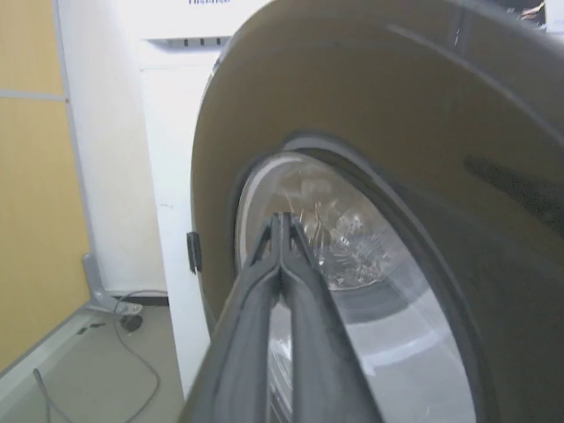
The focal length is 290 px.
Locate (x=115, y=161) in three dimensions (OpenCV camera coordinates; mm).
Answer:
(-561, -169, 955)

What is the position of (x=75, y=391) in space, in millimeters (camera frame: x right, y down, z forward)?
(-561, 489, 766)

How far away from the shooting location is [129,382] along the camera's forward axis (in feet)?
2.584

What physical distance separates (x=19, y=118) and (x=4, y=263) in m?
0.393

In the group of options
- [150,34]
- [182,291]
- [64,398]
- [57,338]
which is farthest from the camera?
[57,338]

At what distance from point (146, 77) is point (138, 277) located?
0.868m

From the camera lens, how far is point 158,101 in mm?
423

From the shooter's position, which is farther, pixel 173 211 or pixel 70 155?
pixel 70 155

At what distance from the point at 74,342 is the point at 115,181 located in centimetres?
56.0

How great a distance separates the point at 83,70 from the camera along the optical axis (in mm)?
875

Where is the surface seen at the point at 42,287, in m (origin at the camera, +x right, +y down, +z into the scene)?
(-0.721, 0.229, 0.851)

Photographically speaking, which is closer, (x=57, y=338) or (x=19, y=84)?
(x=19, y=84)

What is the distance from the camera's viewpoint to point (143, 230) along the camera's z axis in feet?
3.371

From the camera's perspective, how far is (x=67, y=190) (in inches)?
36.42

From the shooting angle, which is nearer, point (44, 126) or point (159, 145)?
point (159, 145)

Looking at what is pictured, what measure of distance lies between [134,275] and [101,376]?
355 millimetres

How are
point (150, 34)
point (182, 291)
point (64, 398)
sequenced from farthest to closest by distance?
point (64, 398), point (182, 291), point (150, 34)

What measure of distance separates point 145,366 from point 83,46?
3.245 feet

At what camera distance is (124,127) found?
92.0 centimetres

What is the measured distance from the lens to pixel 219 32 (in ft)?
1.326

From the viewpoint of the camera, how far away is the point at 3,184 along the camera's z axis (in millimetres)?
728

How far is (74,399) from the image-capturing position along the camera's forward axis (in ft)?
2.438

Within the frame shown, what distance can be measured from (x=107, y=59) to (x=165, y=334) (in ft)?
2.960
